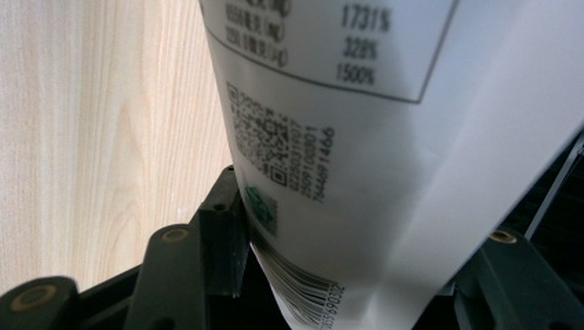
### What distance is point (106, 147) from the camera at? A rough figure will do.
18 centimetres

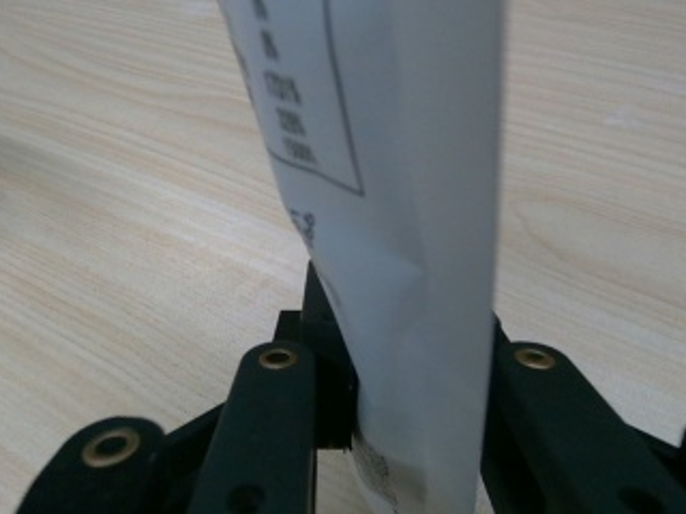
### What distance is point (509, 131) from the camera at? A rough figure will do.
20 centimetres

